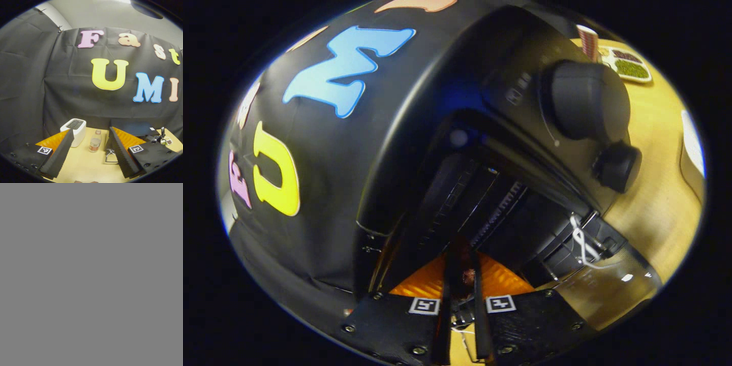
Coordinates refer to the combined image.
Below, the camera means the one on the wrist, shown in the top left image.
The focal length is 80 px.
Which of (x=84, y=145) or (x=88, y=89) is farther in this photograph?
(x=88, y=89)

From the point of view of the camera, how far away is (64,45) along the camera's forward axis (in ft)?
2.57

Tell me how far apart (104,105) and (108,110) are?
7.1 cm

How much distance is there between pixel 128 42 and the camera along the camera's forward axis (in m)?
0.68

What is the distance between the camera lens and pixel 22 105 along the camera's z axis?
49.8 centimetres

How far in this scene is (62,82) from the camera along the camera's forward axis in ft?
2.58

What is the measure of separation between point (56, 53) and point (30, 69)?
377 millimetres

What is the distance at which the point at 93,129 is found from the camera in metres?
0.77

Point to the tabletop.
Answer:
(84,165)

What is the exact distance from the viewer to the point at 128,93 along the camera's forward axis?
27.70 inches

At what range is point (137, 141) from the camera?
81 mm

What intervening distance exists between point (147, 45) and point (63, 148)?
1.11m

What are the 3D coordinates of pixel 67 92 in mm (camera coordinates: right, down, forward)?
(-241, 7, 793)

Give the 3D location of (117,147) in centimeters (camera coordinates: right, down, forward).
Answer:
(3.6, 8.6, 8.1)

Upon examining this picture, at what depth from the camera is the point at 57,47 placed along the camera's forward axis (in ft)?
2.54

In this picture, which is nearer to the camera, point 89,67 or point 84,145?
point 84,145

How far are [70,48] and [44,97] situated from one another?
2.220 ft
